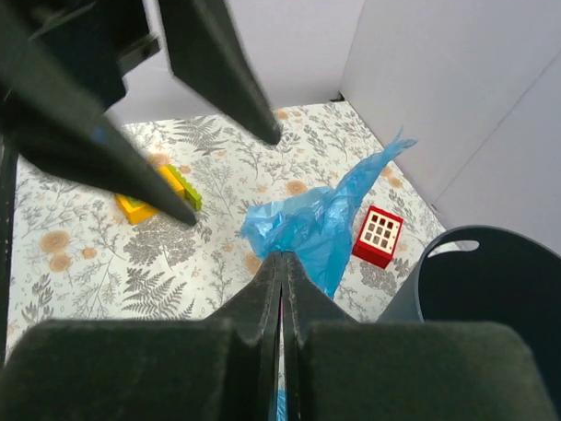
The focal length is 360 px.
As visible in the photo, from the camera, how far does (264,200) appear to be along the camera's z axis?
0.66 metres

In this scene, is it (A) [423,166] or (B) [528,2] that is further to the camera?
(A) [423,166]

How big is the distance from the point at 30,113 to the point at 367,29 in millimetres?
807

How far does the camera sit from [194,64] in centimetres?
17.1

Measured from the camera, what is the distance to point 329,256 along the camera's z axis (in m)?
0.15

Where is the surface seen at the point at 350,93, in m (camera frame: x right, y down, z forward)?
(0.173, -0.289, 0.891)

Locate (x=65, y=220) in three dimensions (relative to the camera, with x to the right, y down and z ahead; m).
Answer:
(-0.336, 0.016, 0.568)

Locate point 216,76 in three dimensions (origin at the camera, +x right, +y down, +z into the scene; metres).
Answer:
(-0.029, -0.061, 0.166)

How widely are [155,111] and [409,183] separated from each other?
0.56 m

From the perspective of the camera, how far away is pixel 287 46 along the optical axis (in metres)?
0.79

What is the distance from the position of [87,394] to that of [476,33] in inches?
27.06

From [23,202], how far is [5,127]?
0.54 metres

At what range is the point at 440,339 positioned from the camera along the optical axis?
1.29 inches

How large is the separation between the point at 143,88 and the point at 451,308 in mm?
682

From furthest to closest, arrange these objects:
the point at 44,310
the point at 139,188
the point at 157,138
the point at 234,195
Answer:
the point at 157,138 → the point at 234,195 → the point at 44,310 → the point at 139,188

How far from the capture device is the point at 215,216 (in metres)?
0.61

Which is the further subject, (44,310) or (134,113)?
(134,113)

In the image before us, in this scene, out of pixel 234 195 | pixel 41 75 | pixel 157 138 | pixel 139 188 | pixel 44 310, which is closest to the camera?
pixel 41 75

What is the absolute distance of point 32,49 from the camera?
0.373 ft

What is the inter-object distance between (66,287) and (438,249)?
23.52 inches

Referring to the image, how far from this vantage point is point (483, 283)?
405 millimetres

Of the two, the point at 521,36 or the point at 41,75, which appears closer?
the point at 41,75

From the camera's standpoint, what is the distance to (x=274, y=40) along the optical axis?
76.7cm
